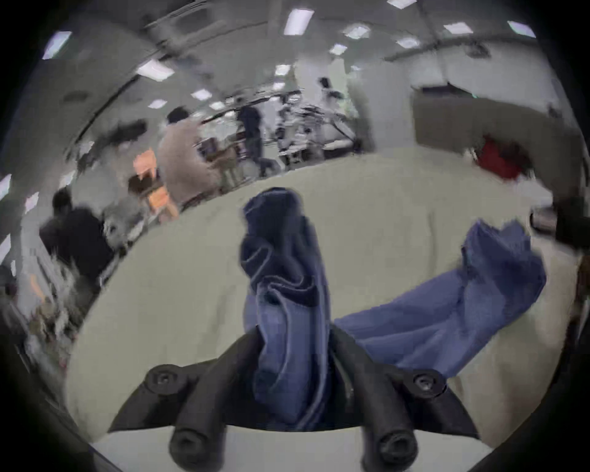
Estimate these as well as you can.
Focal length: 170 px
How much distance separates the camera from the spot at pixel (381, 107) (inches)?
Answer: 89.1
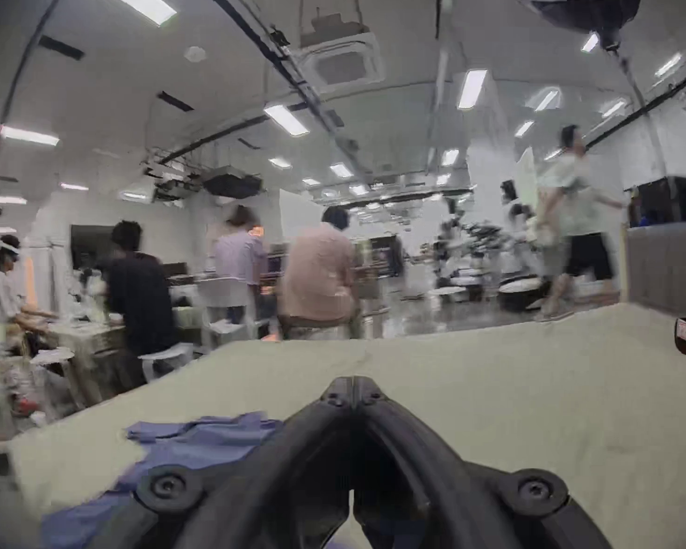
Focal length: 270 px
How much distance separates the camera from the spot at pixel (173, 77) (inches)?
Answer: 151.7
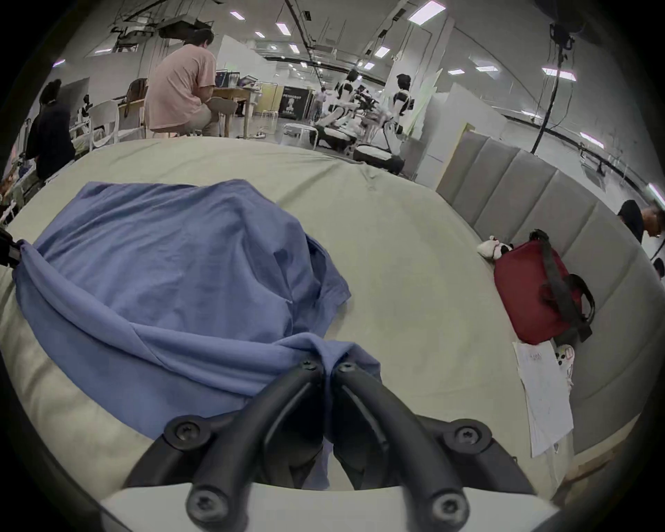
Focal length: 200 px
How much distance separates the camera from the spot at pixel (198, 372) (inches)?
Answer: 4.0
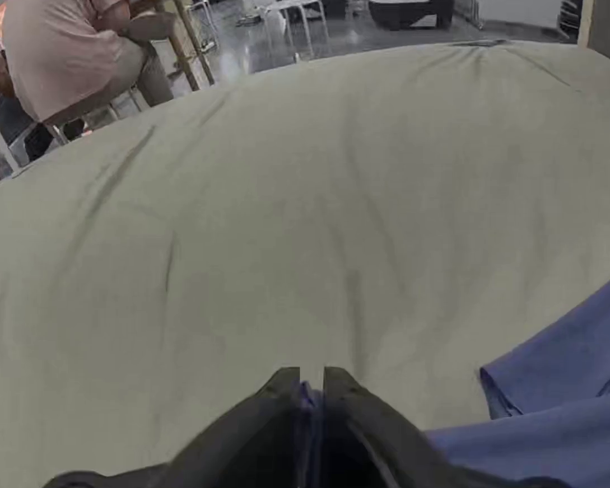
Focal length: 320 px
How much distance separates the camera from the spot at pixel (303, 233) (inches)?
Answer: 12.3
